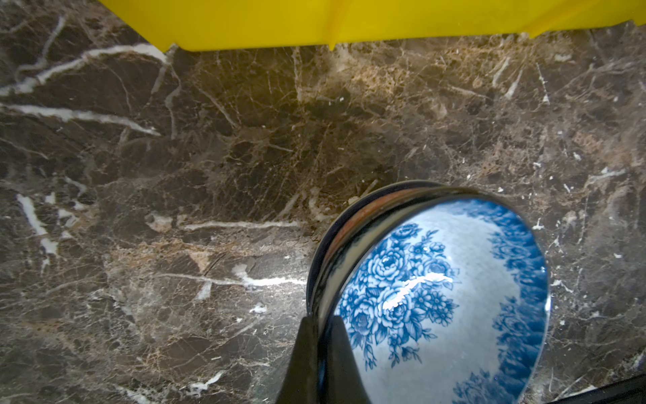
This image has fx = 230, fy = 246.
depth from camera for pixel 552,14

Pixel 552,14 appears at a camera distance of 15 centimeters.

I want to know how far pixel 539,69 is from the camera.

The camera is separated from pixel 539,69 by 18 centimeters.

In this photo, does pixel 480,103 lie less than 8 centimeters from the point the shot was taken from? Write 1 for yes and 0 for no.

0

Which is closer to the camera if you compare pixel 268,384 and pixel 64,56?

Pixel 268,384 and pixel 64,56 differ in depth, and the closer of them is pixel 64,56.

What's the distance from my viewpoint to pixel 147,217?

Pixel 147,217 is at a depth of 15 centimeters.

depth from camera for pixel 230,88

The camera is separated from pixel 230,88 by 15 centimeters.

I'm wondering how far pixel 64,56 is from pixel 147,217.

The distance from pixel 147,217 to pixel 64,56 is 10 centimeters.

